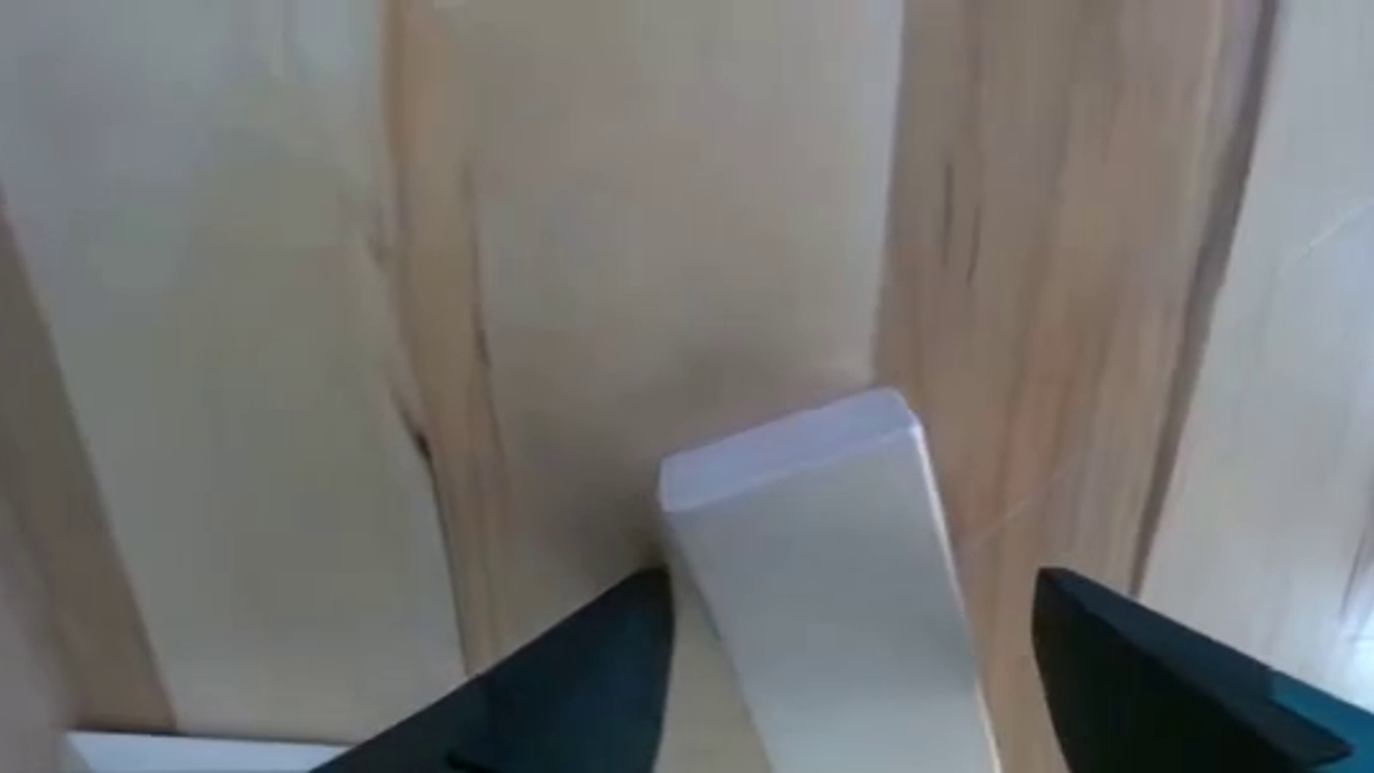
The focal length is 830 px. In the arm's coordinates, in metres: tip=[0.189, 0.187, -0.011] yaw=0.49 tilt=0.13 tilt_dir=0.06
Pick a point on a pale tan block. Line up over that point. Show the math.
Pale tan block: pixel (835, 628)
Going straight down, the gripper lands at: (858, 604)
Error right in the image ~ -0.005 m
Error up in the image ~ 0.003 m
Image right, in the arm's axes = (cos(yaw), sin(yaw)) = (cos(0.49), sin(0.49)) = (0.882, 0.471)
Image up, in the arm's axes = (-sin(yaw), cos(yaw)) = (-0.471, 0.882)
Move = error right * image right + error up * image up = -0.005 * (0.882, 0.471) + 0.003 * (-0.471, 0.882) = (-0.006, 0.000) m
Target = tip + move = (0.189, 0.187) + (-0.006, 0.000) = (0.183, 0.187) m
Length of the move = sqrt((-0.006)**2 + 0.000**2) = 0.006 m
Lined up already (within 0.02 m)? 0.006 < 0.02, so yes
